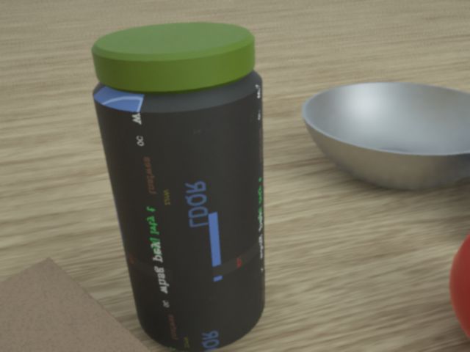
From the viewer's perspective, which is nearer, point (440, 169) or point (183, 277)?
point (183, 277)

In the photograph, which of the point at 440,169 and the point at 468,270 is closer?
the point at 468,270

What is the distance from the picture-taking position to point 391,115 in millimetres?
438

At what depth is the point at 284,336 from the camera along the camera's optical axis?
0.236 metres

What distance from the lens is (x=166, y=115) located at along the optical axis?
6.36 inches

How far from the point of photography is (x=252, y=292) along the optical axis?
0.222m

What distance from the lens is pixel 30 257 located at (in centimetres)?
30.4

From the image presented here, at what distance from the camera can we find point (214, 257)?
196mm

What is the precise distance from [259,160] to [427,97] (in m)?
0.296

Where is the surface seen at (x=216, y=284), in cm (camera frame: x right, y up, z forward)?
(-0.9, -5.0, 20.3)

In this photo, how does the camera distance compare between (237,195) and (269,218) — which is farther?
(269,218)

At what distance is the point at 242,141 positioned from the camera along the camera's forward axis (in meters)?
0.180

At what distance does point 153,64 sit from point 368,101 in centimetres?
32.9

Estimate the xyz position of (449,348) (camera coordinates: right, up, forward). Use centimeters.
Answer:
(10.8, -8.7, 22.4)

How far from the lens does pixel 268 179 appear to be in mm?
386

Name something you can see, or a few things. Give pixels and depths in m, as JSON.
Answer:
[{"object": "bowl", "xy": [393, 129], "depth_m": 0.435}]

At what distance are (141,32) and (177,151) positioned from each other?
6.1cm
